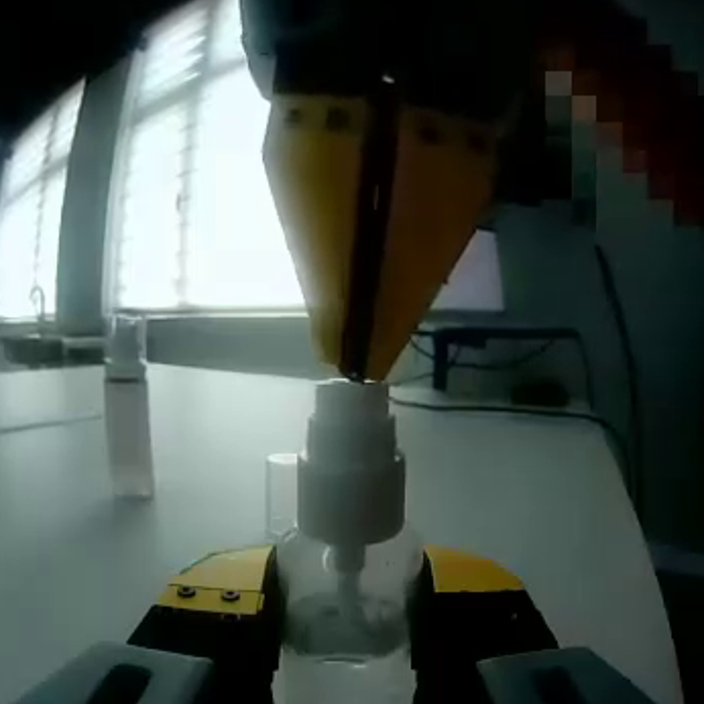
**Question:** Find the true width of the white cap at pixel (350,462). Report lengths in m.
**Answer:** 0.021 metres.

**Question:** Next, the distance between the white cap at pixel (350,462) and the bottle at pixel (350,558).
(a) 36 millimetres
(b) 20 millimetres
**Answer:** (b) 20 millimetres

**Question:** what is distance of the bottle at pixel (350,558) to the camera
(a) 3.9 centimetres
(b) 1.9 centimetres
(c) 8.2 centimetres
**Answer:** (c) 8.2 centimetres

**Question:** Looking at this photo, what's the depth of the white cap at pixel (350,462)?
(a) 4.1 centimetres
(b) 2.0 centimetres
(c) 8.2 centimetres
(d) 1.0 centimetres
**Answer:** (c) 8.2 centimetres

